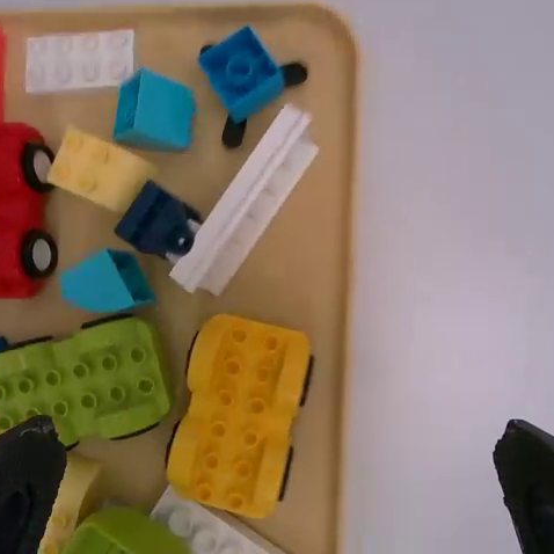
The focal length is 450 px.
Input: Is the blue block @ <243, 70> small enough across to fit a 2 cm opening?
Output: No.
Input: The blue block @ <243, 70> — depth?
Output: 22.6 cm.
